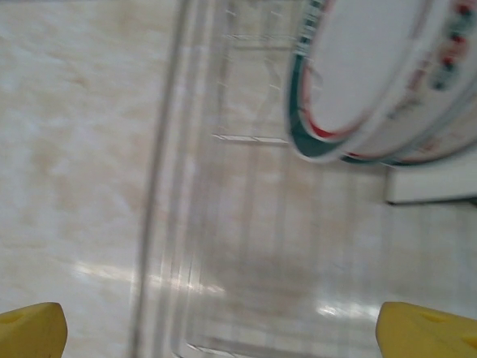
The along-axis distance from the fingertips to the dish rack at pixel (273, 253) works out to 0.18 m.
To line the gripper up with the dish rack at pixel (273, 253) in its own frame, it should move 0.05 m right and 0.11 m down.
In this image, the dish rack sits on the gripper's right.
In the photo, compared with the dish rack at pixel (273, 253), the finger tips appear lower.
